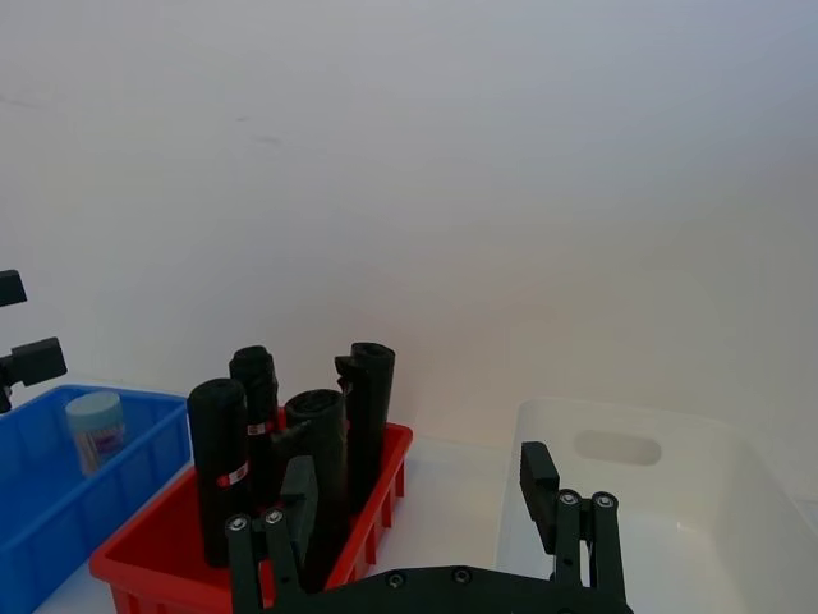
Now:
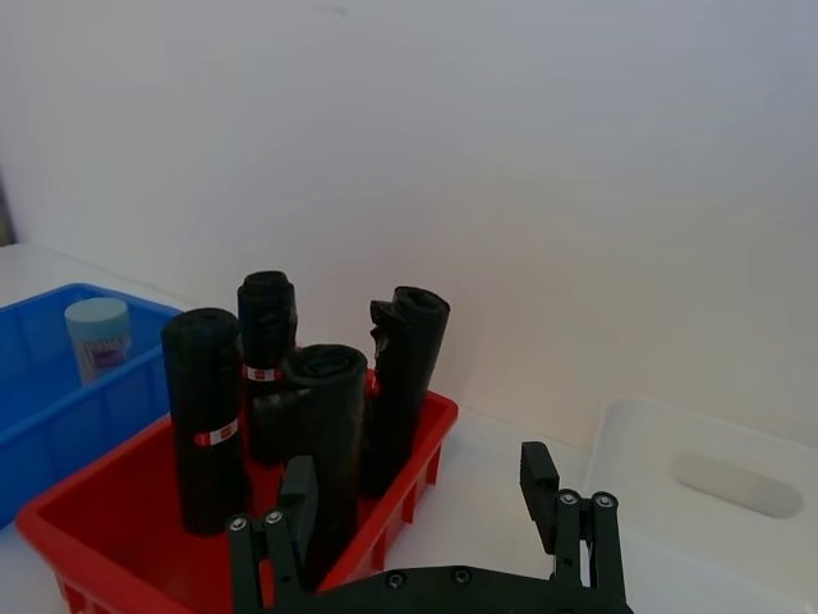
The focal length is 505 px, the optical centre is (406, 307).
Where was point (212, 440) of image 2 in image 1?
[231, 480]
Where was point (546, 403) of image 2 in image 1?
[480, 420]
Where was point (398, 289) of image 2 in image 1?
[354, 345]
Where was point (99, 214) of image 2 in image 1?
[61, 322]
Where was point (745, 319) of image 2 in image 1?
[605, 329]
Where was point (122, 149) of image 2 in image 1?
[84, 262]
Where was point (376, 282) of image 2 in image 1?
[329, 345]
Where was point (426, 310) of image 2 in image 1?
[378, 357]
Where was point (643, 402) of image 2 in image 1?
[545, 400]
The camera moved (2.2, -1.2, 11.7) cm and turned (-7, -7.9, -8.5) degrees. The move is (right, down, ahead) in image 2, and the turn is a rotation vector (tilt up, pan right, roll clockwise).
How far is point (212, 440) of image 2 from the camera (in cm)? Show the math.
Same point in image 1: (231, 480)
Lens distortion: small
Without the rotation = (231, 480) rotated by (7, 7.9, 8.5) degrees = (292, 388)
Disparity in x = 292 - 212 = 80 px
Pixels from centre = 292 - 406 = -114 px
Depth = (focal length × move right - pixels from centre × move ahead) / disparity = (505 × 2.2 - (-114) × 11.7) / 80 = (1111 - (-1333.8)) / 80 = 2444.8 / 80 = 30.6 cm
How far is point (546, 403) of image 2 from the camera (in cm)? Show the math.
Same point in image 1: (480, 420)
Lens distortion: small
Without the rotation = (480, 420) rotated by (7, 7.9, 8.5) degrees = (537, 374)
Disparity in y = 374 - 403 = -29 px
Pixels from centre = 374 - 307 = 67 px
Depth = (focal length × move down - pixels from centre × move ahead) / disparity = (505 × (-1.2) - 67 × 11.7) / (-29) = (-606 - 783.9) / (-29) = -1389.9 / (-29) = 47.9 cm
